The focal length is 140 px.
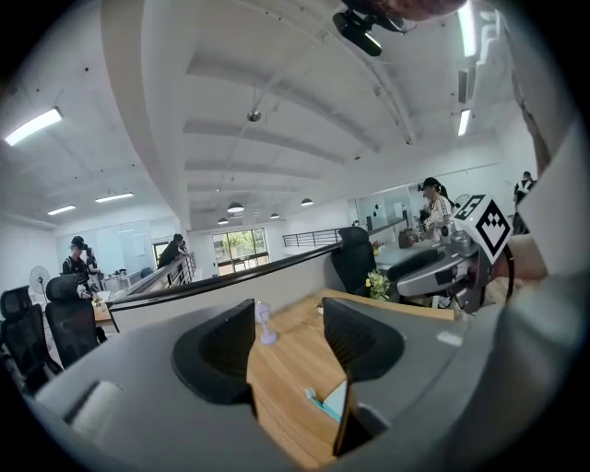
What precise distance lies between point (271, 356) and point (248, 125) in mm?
3835

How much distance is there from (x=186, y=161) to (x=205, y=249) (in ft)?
13.919

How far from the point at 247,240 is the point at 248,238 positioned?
4.03 inches

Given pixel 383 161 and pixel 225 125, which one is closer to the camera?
pixel 225 125

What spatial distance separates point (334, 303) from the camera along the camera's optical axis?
0.284ft

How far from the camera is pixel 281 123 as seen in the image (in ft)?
9.132

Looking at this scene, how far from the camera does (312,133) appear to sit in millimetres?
3332

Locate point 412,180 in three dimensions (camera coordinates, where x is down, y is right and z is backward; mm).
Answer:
(-1792, 4087, -3627)

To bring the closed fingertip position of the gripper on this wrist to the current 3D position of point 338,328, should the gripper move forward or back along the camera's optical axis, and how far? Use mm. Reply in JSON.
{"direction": "back", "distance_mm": 36}

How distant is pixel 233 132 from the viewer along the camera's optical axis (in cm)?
268.8

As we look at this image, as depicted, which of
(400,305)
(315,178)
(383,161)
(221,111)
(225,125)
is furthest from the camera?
(315,178)

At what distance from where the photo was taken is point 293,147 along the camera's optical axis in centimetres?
371.1

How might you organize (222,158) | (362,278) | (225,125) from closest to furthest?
1. (362,278)
2. (225,125)
3. (222,158)

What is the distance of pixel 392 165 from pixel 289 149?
365.9 cm

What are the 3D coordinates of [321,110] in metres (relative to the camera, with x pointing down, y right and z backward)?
(-2.621, 0.642, -2.342)

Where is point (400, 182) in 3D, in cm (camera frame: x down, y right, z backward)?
(-175.8, 381.3, -395.0)

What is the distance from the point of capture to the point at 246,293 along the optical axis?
0.681 metres

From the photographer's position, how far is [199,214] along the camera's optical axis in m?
6.101

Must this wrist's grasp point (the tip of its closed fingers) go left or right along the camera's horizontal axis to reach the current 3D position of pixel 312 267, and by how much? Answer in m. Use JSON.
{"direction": "right", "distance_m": 0.141}

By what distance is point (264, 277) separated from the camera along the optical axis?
0.752m

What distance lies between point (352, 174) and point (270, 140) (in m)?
3.569

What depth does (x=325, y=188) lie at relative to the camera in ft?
19.667

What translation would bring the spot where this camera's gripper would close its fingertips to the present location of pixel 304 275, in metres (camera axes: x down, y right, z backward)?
(0.232, 0.084, -0.809)

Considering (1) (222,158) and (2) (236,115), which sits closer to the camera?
(2) (236,115)

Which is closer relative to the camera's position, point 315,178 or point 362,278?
point 362,278

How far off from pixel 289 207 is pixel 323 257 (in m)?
6.284

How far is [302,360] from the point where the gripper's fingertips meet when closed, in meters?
0.479
